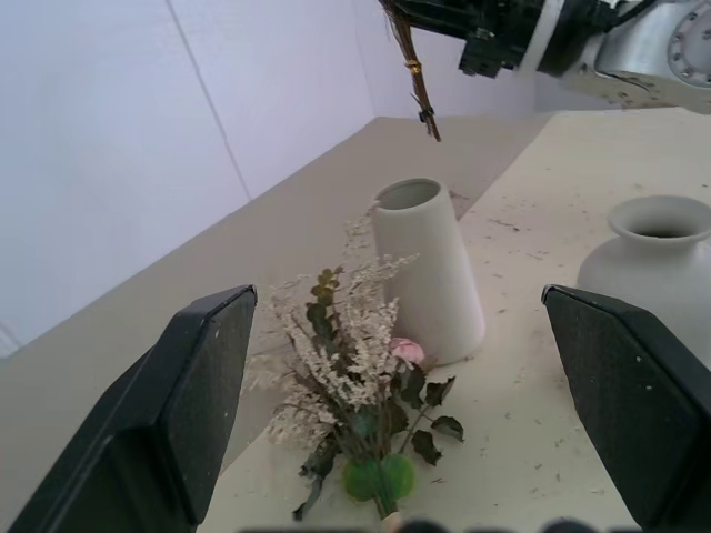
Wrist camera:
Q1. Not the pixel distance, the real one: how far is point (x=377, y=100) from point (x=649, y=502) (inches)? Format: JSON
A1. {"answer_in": 40.5}

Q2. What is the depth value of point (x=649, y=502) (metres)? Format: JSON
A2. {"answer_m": 0.069}

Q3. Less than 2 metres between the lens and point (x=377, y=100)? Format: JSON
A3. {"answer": true}

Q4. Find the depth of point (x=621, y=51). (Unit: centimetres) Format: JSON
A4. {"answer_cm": 24.5}

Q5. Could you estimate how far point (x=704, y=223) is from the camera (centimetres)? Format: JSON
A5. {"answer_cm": 21.0}

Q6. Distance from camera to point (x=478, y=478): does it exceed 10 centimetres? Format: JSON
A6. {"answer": true}

